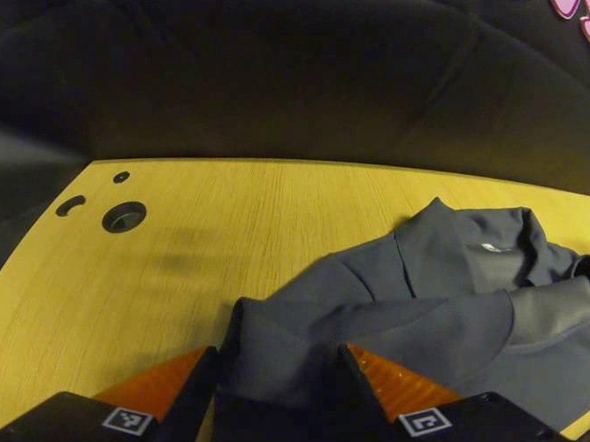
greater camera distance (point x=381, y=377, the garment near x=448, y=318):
The garment near x=448, y=318
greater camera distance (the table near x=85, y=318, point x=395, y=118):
Point x=395, y=118
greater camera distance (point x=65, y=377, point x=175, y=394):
Point x=65, y=377
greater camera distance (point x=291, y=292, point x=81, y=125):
Point x=81, y=125
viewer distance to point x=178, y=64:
22.0 centimeters
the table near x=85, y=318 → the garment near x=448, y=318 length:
29.2 centimeters
